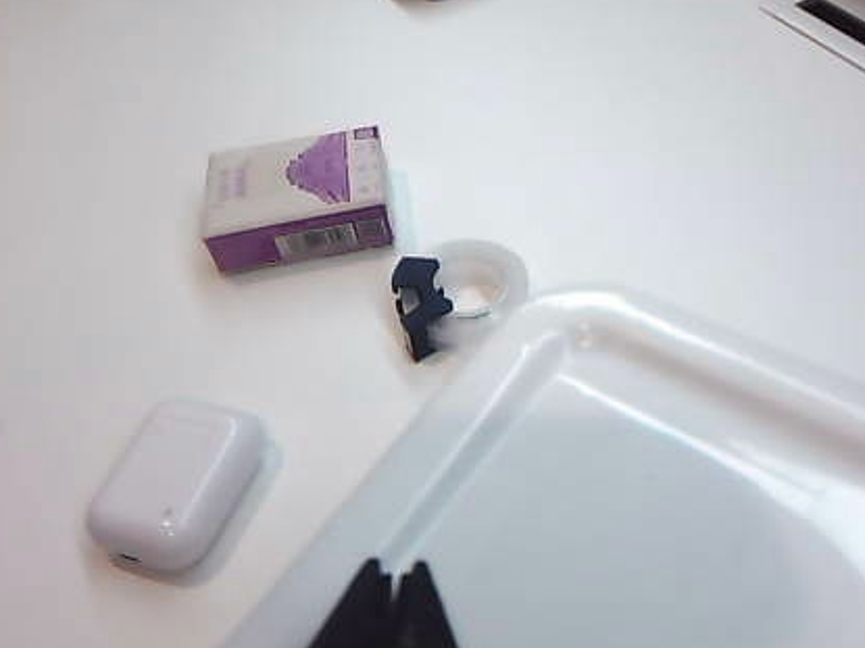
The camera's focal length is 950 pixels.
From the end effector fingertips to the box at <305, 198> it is 29.1 cm.
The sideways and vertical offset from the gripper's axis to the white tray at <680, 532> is 6.4 cm right and 14.4 cm down.
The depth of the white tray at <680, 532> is 28.5 cm.
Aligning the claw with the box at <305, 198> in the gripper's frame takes 6.9 cm left and 10.3 cm down.
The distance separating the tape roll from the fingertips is 26.4 cm.
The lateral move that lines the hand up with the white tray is 6.4 cm right.
